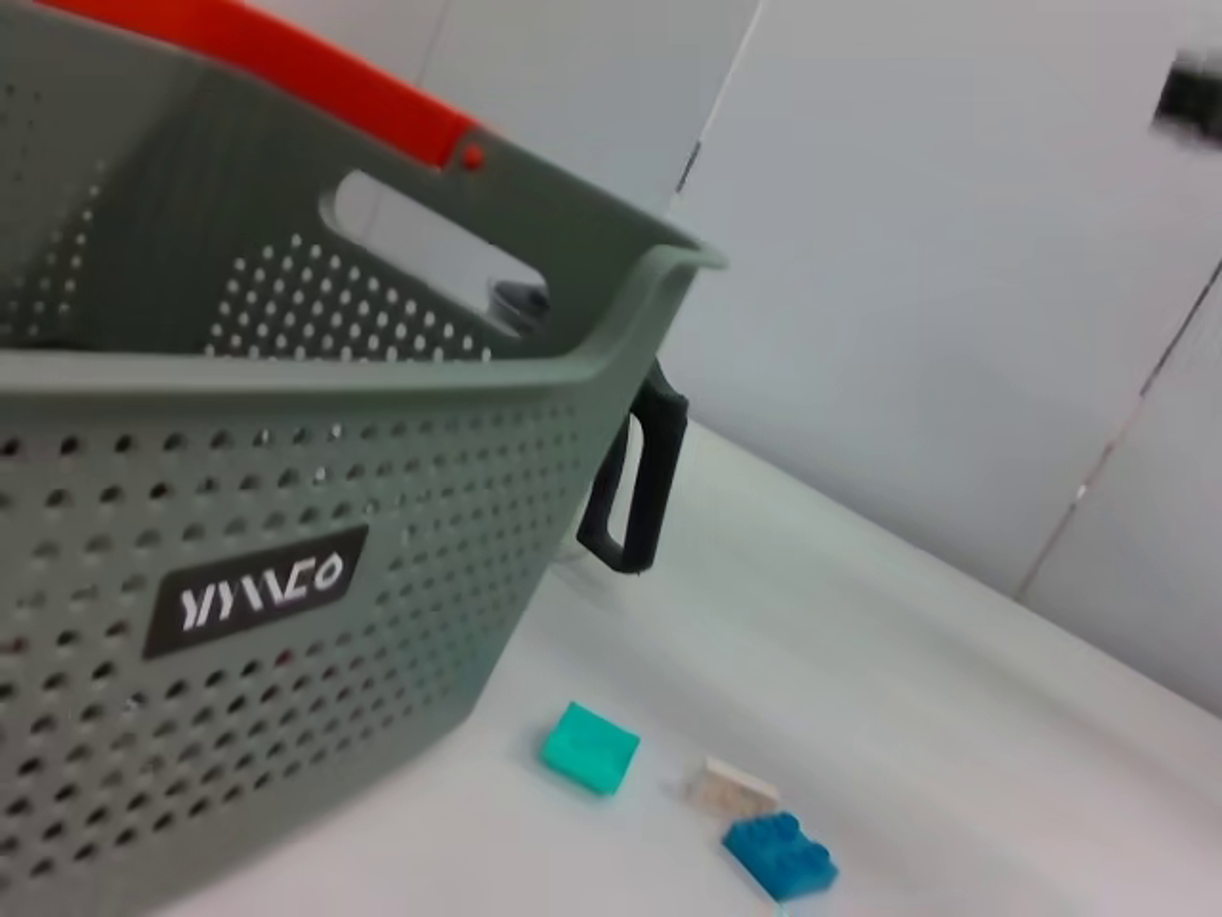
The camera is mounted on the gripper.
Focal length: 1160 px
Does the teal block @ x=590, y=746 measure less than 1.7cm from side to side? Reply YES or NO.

NO

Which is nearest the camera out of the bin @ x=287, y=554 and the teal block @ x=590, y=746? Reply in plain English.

That's the bin.

